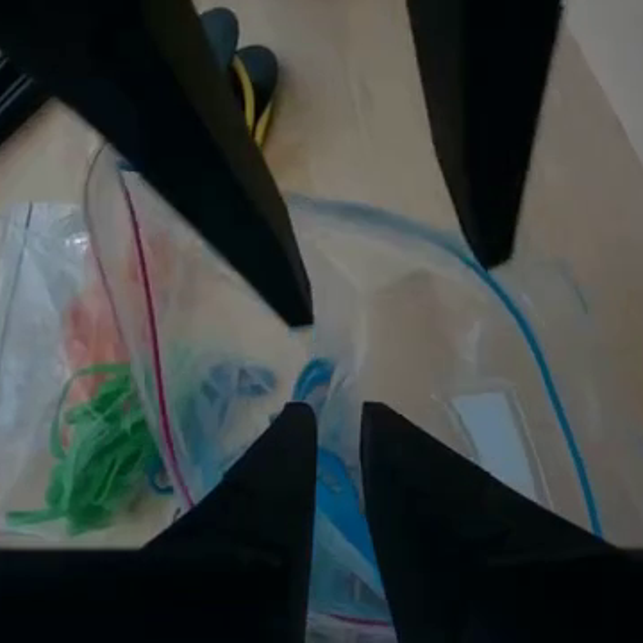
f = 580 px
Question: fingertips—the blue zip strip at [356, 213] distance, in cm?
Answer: 18.0

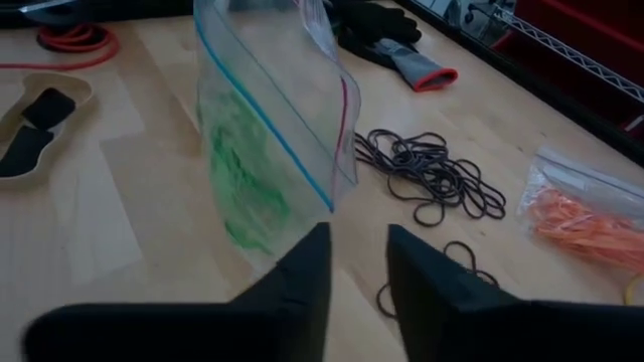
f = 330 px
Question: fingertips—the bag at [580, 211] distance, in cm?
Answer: 33.9

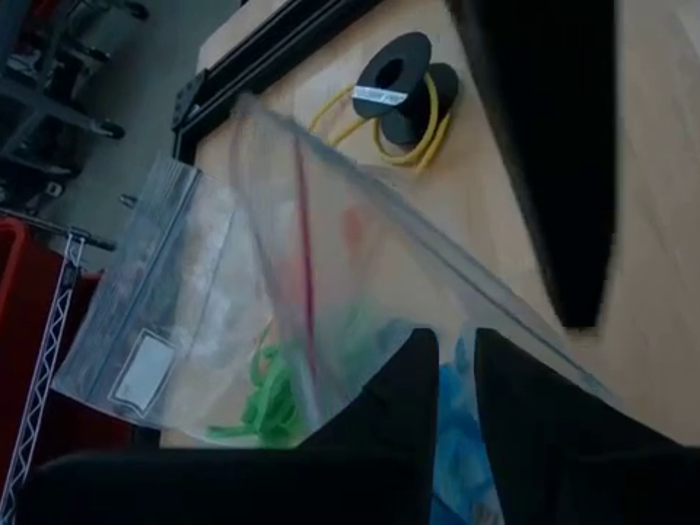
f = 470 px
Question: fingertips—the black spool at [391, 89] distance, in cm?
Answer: 24.2

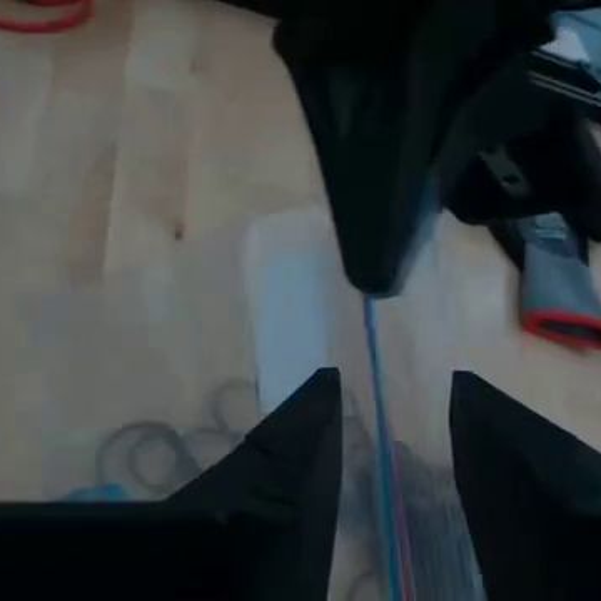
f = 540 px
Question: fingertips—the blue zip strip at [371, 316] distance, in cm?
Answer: 23.6

